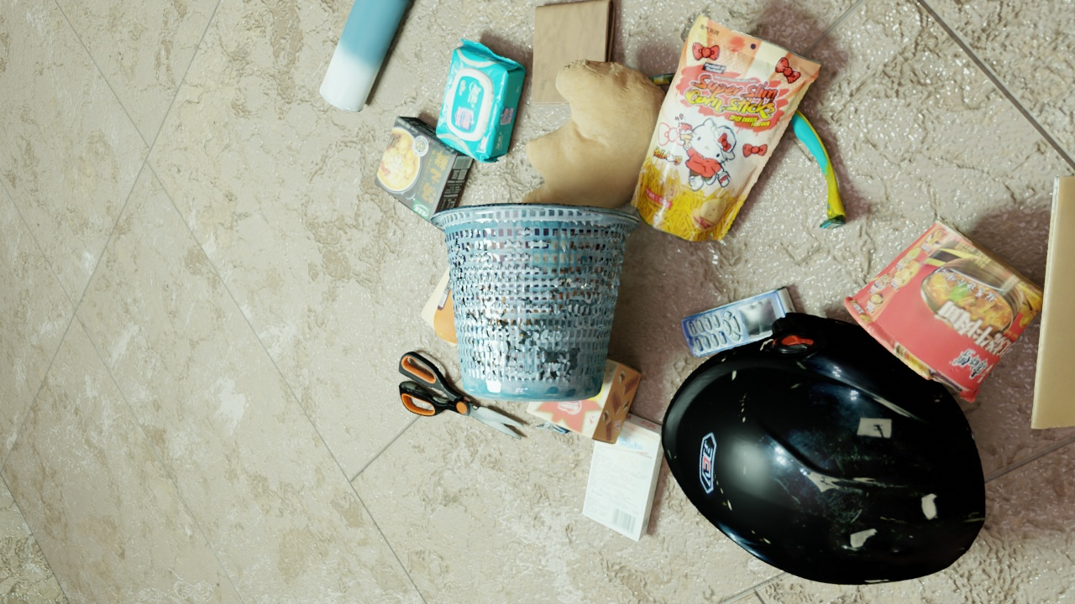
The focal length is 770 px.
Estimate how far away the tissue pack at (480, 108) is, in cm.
95.5
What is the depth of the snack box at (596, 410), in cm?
92.5
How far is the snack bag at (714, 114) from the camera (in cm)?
77.8
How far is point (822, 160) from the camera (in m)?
0.746
